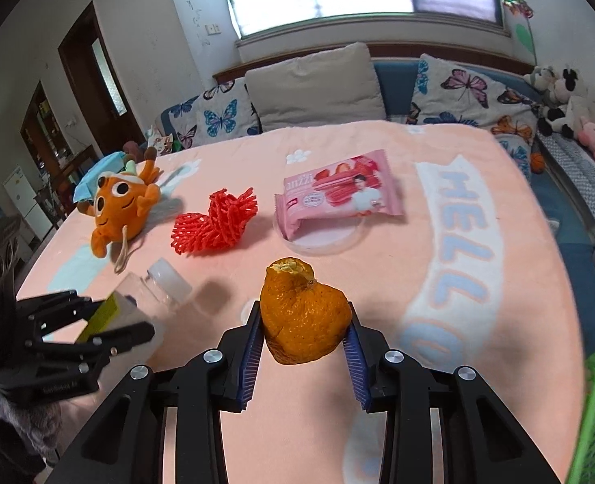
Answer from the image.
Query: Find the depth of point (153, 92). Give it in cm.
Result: 134.7 centimeters
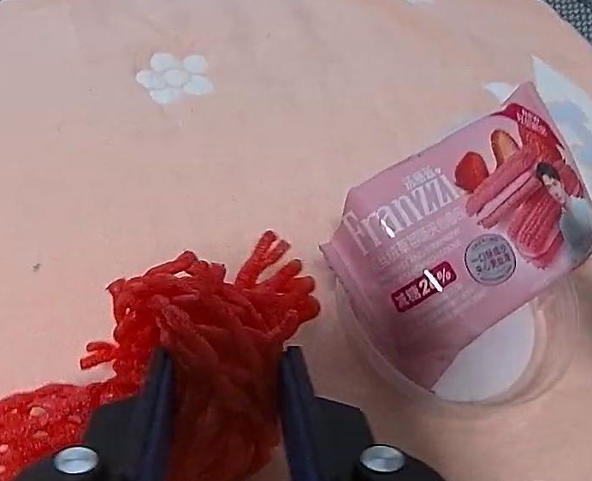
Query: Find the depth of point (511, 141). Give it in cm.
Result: 18.0 centimeters
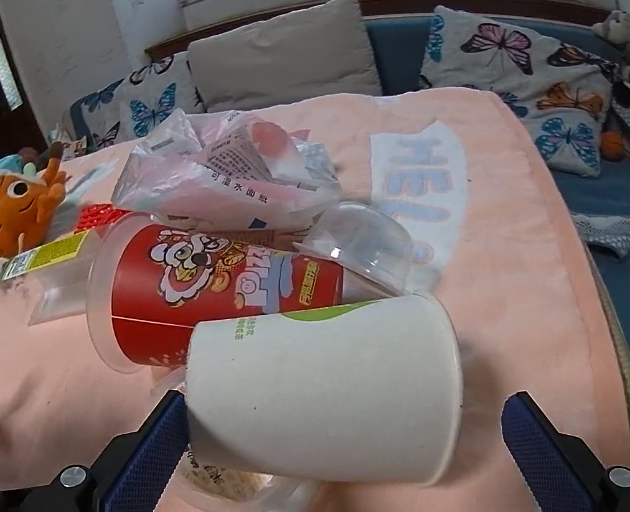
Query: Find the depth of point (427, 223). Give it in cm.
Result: 26.9 centimeters
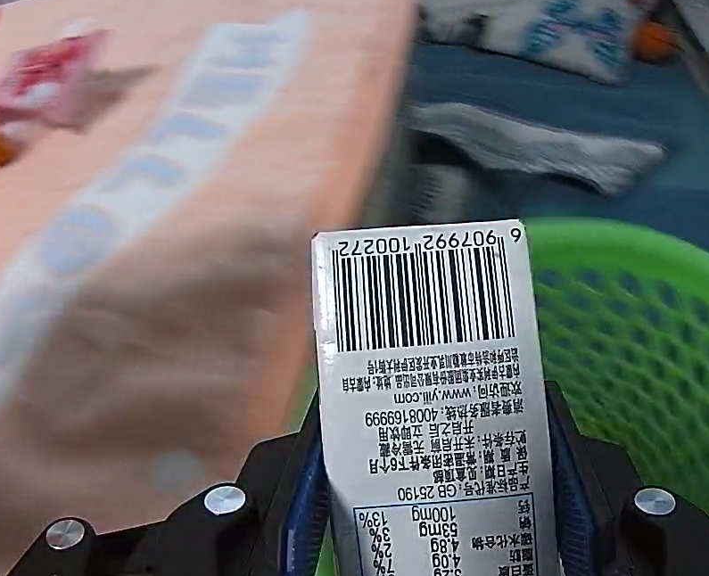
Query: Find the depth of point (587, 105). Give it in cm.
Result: 83.7 centimeters
